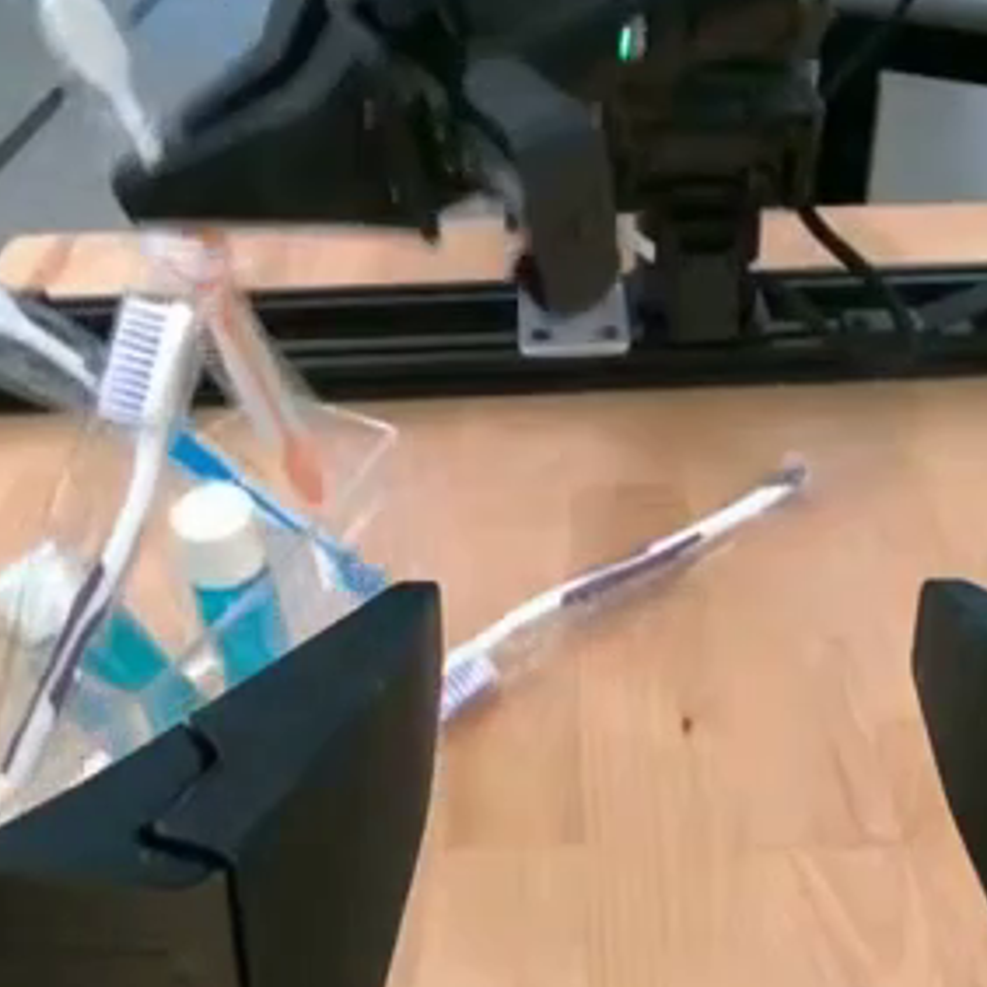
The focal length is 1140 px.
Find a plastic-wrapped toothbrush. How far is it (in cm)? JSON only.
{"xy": [477, 659], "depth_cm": 37.9}
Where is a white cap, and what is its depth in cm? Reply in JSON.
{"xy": [215, 516], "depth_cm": 30.6}
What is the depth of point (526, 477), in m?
0.466
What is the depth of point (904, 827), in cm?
33.1
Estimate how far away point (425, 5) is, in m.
0.290
